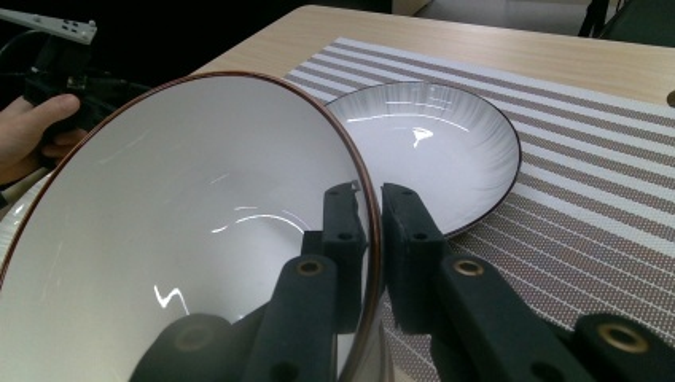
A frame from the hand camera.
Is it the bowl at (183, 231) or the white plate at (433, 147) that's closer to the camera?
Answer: the bowl
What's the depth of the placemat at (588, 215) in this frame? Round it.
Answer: 0.23 metres
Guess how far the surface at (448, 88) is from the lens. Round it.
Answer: 0.31 metres
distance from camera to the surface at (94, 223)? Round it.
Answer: 0.17 metres
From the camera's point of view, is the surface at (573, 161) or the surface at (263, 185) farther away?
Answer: the surface at (573, 161)
